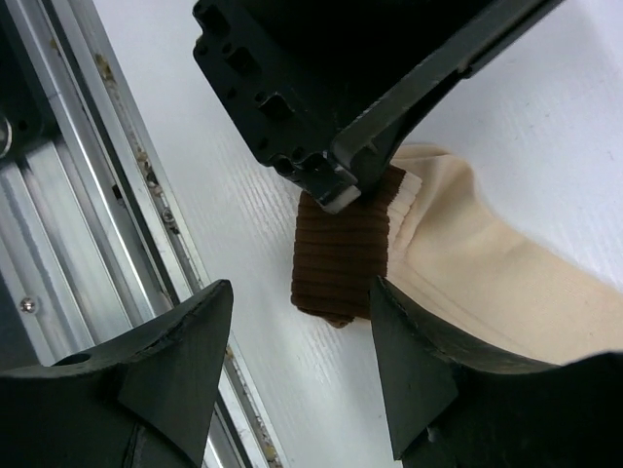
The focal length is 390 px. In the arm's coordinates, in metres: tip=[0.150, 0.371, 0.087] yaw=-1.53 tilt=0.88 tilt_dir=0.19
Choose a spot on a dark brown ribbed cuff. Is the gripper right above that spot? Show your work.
Dark brown ribbed cuff: at (341, 258)
Where the gripper would land: (315, 277)
Gap right in the image ≈ 0.012 m
Gap up in the image ≈ 0.009 m
Image right, in the arm's axes = (cos(yaw), sin(yaw)) = (cos(-1.53), sin(-1.53)) = (0.041, -0.999)
Image up, in the arm's axes = (-sin(yaw), cos(yaw)) = (0.999, 0.041)
Move = gap right × image right + gap up × image up = 0.012 × (0.041, -0.999) + 0.009 × (0.999, 0.041) = (0.009, -0.012) m
New position = tip + move = (0.150, 0.371) + (0.009, -0.012) = (0.159, 0.359) m
Length of the move = √(0.009² + (-0.012)²) = 0.015 m
Lined up (within 0.02 m)? 0.015 < 0.02, so yes
